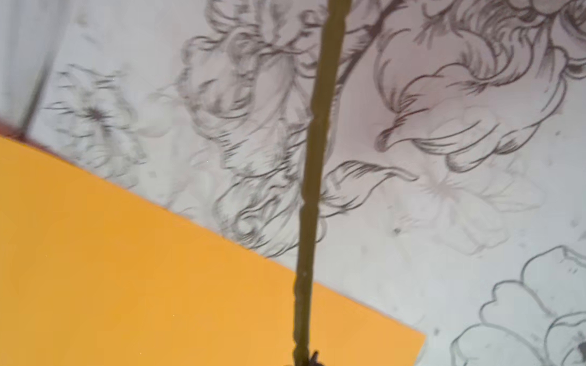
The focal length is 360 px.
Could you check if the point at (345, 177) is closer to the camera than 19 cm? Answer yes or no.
yes

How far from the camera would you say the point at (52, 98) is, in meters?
0.189 m

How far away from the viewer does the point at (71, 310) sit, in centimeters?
21.4 cm

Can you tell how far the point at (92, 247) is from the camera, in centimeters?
20.0 cm

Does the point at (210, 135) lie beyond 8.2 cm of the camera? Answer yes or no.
yes

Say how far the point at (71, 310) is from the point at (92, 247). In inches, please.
1.7 in

